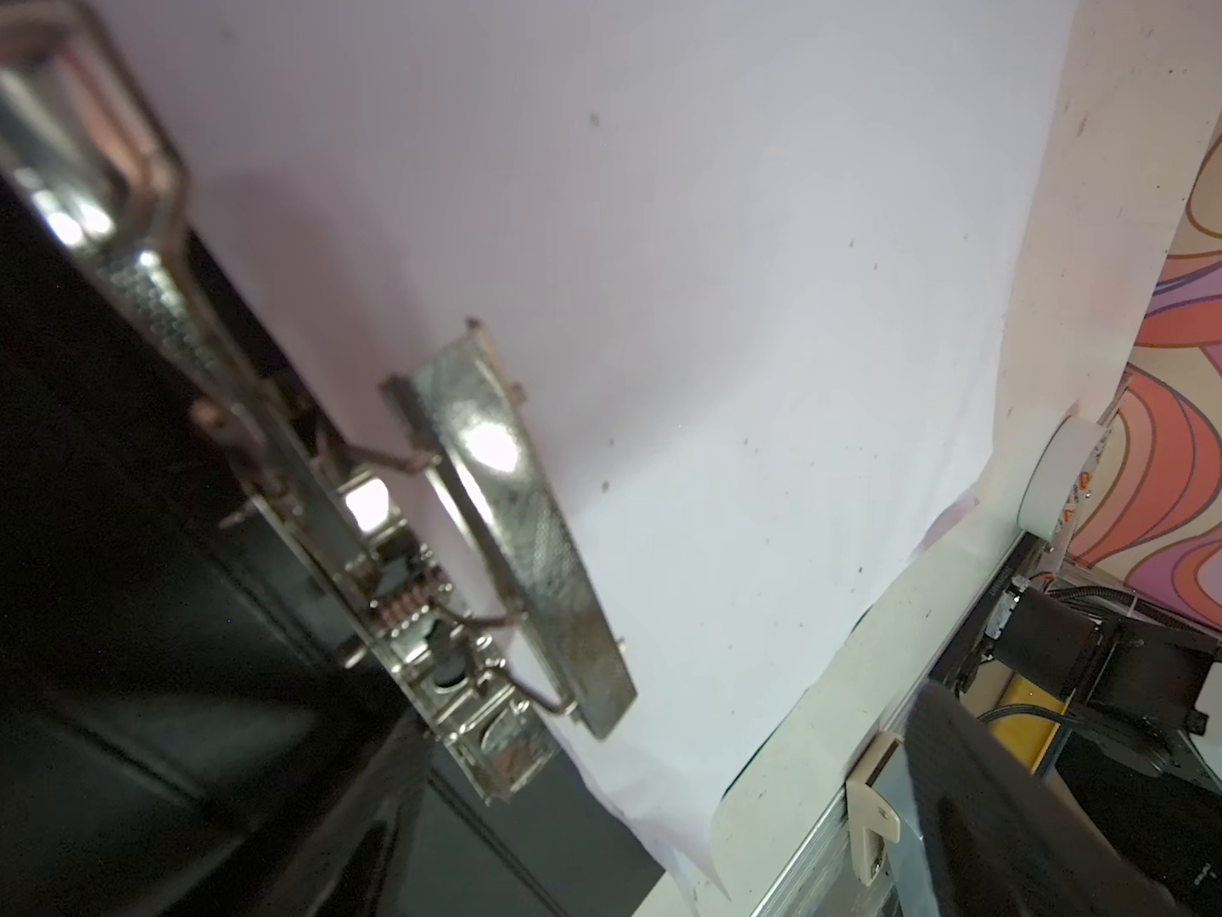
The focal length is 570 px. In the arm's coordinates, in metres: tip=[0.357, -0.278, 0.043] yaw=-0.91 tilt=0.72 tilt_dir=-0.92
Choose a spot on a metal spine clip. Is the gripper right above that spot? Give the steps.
Metal spine clip: at (518, 519)
Where the gripper would land: (630, 708)
Offset right in the picture ≈ -0.016 m
Offset up in the picture ≈ 0.046 m
Picture right, in the arm's axes = (cos(yaw), sin(yaw)) = (cos(-0.91), sin(-0.91)) = (0.614, -0.790)
Picture up, in the arm's axes = (-sin(yaw), cos(yaw)) = (0.790, 0.614)
Move = offset right × picture right + offset up × picture up = -0.016 × (0.614, -0.790) + 0.046 × (0.790, 0.614) = (0.027, 0.041) m
Target = tip + move = (0.357, -0.278) + (0.027, 0.041) = (0.384, -0.237) m
Length of the move = √(0.027² + 0.041²) = 0.049 m
Lined up (within 0.02 m)? 0.049 ≥ 0.02, so no
